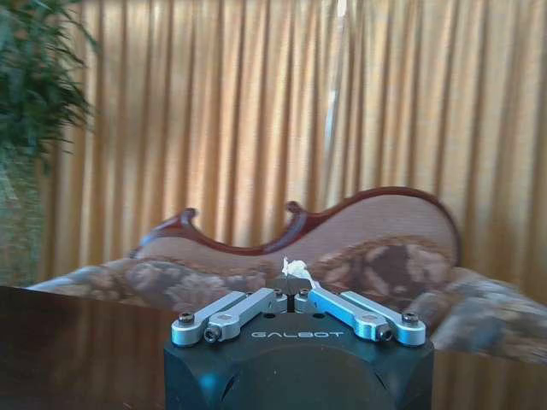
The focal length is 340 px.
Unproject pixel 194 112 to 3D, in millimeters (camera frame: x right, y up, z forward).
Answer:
(-530, 673, 2361)

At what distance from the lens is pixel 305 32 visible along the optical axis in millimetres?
2195

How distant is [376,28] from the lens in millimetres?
2145

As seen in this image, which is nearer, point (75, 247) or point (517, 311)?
point (517, 311)

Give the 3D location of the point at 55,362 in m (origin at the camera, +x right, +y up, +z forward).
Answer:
(-0.254, -0.184, 0.392)

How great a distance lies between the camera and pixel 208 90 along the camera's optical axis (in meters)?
2.333

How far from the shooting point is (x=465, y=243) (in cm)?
208.6

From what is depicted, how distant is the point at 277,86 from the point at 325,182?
2.370 ft

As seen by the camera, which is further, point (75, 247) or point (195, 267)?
point (75, 247)

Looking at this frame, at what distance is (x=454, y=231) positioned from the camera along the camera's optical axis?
1.569 metres

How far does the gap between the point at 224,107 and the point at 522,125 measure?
188.8 centimetres

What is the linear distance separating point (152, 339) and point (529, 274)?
7.682ft

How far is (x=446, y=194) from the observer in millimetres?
2104

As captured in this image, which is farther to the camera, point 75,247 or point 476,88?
point 75,247

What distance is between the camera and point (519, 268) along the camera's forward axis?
6.572ft

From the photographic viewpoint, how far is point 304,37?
2.197 m

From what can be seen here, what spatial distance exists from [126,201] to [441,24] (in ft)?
8.014

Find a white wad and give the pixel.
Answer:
[294,270]
